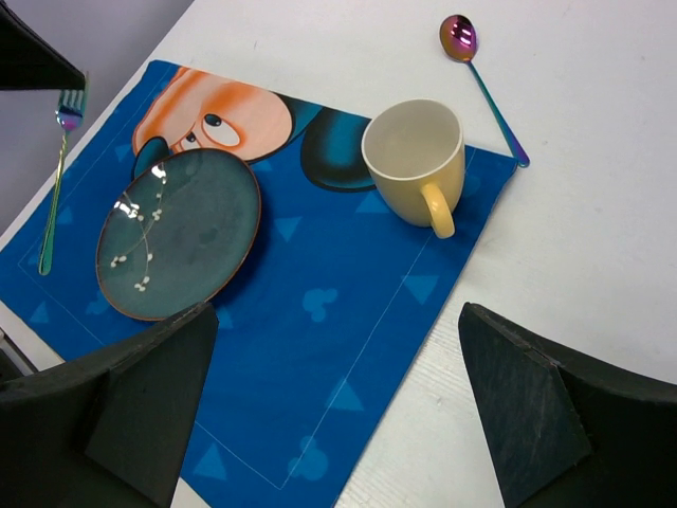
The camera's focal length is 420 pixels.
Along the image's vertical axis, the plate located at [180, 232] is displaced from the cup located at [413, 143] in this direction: down.
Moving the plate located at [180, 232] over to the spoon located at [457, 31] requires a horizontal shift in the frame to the right.
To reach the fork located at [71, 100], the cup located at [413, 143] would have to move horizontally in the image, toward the left.
